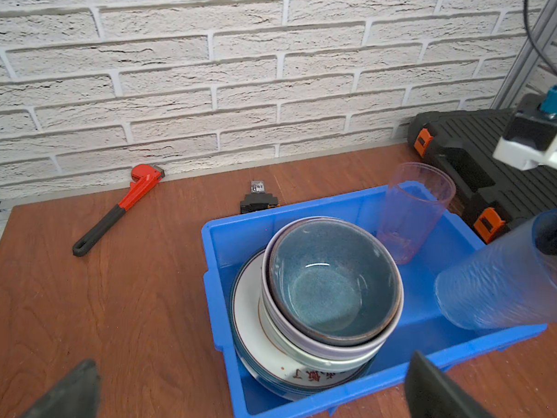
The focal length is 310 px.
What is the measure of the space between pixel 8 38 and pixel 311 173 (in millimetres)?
569

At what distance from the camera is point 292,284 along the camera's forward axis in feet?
1.30

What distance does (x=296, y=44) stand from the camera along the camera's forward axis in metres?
0.58

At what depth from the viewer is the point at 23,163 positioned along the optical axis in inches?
22.01

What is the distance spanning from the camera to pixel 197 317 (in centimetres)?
45.4

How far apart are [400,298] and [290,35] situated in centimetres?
46.2

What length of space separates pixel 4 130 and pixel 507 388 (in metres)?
0.86

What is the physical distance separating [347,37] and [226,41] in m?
0.24

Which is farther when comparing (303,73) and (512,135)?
(303,73)

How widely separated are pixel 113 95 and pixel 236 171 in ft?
0.90

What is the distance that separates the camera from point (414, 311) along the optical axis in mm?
484

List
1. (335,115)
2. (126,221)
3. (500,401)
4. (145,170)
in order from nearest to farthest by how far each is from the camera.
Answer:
(500,401), (126,221), (145,170), (335,115)

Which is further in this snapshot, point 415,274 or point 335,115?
point 335,115

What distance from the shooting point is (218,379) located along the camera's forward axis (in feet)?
1.32

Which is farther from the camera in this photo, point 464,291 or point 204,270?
point 204,270

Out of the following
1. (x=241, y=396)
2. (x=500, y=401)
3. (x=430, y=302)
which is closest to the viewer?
(x=241, y=396)

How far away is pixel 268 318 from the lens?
348 mm

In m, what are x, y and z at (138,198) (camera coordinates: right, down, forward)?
(-0.275, -0.019, 0.585)

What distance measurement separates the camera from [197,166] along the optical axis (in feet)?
2.26

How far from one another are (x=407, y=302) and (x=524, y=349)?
0.16 metres

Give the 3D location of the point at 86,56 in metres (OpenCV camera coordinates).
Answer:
(-0.320, -0.237, 0.481)

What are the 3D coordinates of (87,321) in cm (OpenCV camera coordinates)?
(-27.7, 15.1, 43.5)

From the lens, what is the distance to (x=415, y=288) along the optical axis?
0.51m
